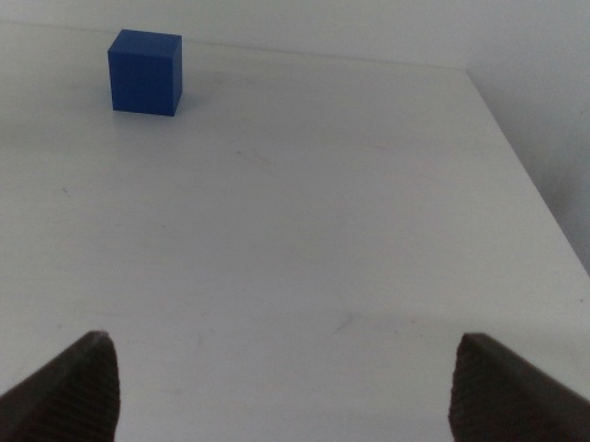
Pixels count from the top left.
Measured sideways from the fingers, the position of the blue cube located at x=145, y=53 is 0.10 metres to the left.
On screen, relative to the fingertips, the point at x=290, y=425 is lower.
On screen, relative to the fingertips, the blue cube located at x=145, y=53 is higher.
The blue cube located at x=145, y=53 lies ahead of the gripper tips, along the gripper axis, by 0.36 metres.
